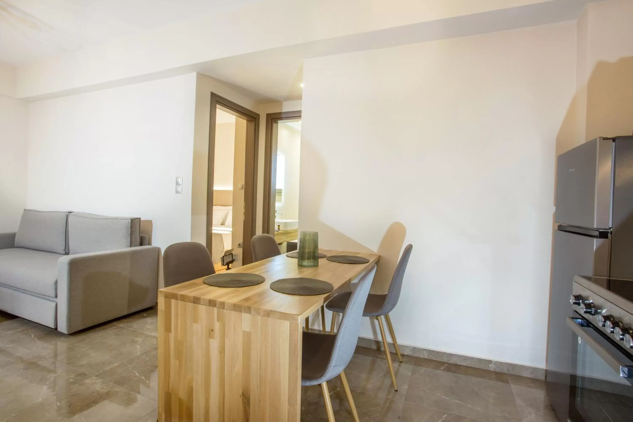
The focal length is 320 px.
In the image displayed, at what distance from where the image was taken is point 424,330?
8.00 feet

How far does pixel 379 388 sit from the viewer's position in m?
1.99

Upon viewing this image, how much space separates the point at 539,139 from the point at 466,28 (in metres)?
0.91

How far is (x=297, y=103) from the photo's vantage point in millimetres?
3988

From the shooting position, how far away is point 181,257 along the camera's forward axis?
6.29 ft

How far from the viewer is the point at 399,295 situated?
2.12 meters

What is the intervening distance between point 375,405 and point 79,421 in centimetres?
152

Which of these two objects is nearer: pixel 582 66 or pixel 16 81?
pixel 582 66

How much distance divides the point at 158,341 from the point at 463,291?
1976 millimetres

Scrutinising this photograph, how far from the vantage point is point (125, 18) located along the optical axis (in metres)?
2.96

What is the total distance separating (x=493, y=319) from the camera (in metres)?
2.27

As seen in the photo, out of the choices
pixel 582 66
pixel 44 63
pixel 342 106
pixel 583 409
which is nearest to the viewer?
pixel 583 409

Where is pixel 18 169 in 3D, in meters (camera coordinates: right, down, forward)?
(-3.94, -0.54, 4.29)

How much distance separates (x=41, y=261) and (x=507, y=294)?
3.95 meters

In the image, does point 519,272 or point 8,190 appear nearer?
point 519,272

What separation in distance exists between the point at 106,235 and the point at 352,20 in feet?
9.61

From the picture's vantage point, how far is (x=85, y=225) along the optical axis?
3.31 meters

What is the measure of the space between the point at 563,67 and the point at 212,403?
2789 millimetres

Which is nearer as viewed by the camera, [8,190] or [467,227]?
[467,227]

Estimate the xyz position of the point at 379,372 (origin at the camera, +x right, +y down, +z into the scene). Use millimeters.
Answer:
(427, 1091, 2188)

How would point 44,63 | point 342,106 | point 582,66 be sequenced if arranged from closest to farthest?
point 582,66 < point 342,106 < point 44,63

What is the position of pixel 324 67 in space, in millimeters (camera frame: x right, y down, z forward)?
(66, -1231, 2779)

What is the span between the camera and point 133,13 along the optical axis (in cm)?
288
